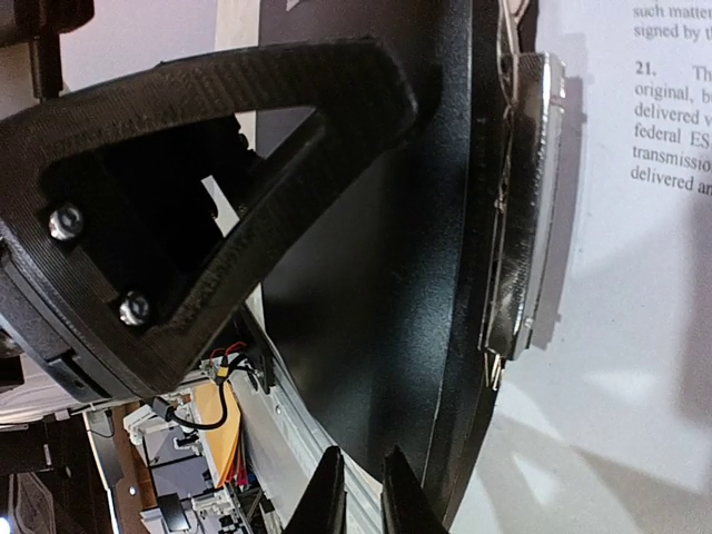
pixel (564, 324) range from camera	93 mm
pixel (224, 174) vs pixel (312, 129) nearer camera	Pixel (312, 129)
estimated 3D distance, pixel (564, 324) to pixel (77, 121)	118 mm
camera range to pixel (610, 471)	81 mm
